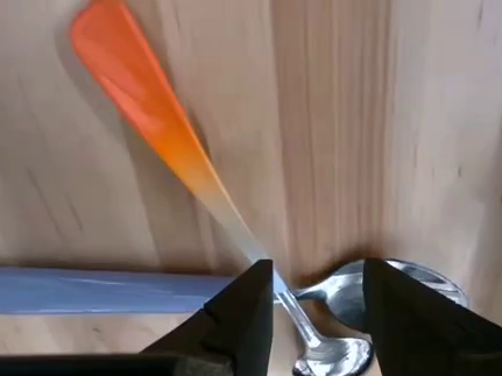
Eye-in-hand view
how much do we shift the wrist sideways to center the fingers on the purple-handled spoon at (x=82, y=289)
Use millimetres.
About 79 mm left, I think.
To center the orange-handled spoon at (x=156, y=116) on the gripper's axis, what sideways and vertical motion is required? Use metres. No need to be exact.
The gripper should go 0.05 m left and 0.04 m up.
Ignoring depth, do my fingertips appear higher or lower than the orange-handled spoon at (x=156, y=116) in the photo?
The fingertips are lower in the photo.
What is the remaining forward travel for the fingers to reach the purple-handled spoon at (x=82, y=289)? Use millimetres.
About 12 mm along the axis.
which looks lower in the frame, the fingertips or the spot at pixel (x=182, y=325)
In the frame, the spot at pixel (x=182, y=325) appears lower than the fingertips.
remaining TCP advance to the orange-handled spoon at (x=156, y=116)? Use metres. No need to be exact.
0.01 m.
